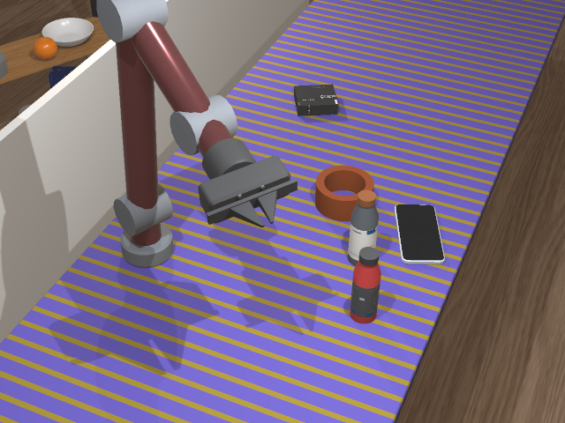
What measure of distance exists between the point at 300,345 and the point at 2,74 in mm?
1684

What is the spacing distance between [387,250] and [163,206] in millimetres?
395

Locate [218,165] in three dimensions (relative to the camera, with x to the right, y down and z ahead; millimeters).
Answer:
(-87, -63, 1214)

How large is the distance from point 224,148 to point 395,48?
995 millimetres

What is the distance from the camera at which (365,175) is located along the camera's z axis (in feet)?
5.391

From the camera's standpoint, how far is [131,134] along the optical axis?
1347 mm

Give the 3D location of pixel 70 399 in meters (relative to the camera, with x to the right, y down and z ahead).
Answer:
(-0.309, 0.274, 1.300)

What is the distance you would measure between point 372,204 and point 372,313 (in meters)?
0.176

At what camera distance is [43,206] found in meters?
1.709

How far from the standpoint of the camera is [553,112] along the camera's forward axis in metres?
3.134

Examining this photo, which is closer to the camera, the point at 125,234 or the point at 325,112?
the point at 125,234

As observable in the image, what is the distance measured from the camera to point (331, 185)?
1670mm

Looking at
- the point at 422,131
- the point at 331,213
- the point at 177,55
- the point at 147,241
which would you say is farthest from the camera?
the point at 422,131

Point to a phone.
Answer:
(418,234)

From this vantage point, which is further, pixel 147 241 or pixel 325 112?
pixel 325 112

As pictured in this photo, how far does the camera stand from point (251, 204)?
1.194m

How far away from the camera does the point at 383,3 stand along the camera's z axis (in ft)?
7.480

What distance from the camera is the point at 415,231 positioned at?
5.202ft
